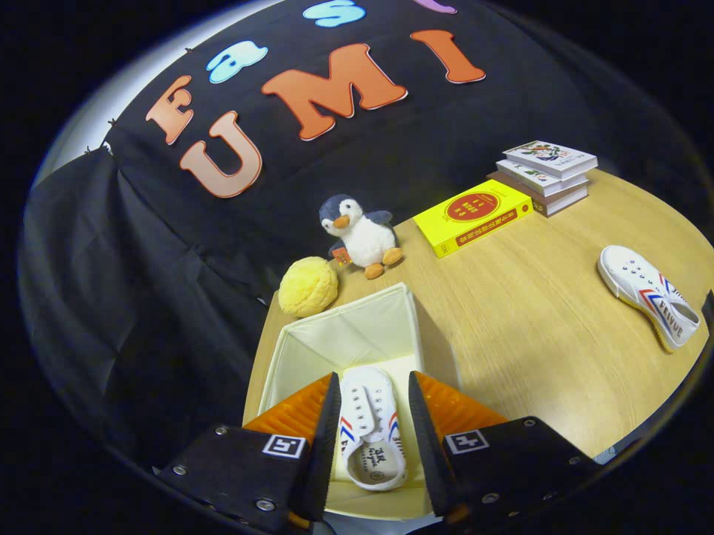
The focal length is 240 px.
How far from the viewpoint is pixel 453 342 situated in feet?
1.101

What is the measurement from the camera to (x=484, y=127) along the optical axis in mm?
574

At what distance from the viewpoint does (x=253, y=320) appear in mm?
1020

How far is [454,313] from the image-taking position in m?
0.379

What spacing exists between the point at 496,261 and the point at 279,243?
73.3 centimetres

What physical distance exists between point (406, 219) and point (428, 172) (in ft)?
0.657

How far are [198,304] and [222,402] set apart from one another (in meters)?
0.507

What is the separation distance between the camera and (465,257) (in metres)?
0.477

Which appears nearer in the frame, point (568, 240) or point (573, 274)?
point (573, 274)

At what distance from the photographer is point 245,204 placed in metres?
0.781

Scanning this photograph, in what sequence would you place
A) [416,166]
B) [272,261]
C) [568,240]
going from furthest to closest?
[272,261] > [416,166] > [568,240]

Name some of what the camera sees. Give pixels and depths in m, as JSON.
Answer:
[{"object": "open storage box", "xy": [302, 357], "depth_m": 0.312}, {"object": "table", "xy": [525, 334], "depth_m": 0.275}]

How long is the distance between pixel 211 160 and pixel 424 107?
2.377 ft

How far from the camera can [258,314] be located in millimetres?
1043

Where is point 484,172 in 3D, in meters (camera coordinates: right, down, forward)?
(0.414, -0.365, 0.670)

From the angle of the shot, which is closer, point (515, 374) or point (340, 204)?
point (515, 374)

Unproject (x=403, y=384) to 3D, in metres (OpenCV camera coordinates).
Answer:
(0.063, 0.186, 0.298)

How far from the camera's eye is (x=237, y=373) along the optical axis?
913 millimetres
